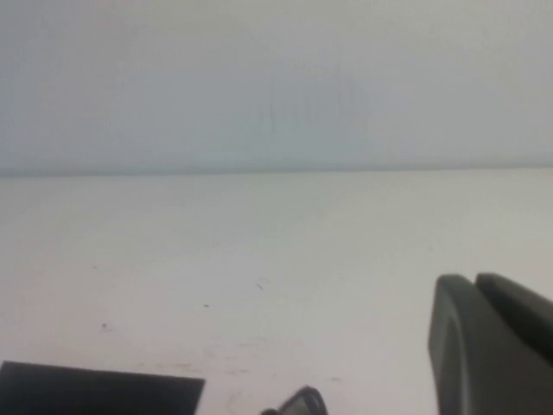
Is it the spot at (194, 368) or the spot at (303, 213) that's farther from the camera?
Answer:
spot at (303, 213)
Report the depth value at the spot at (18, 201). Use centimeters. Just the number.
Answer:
81.1
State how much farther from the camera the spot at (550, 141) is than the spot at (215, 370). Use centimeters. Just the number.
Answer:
30.3
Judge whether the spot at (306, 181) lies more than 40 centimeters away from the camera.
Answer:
yes
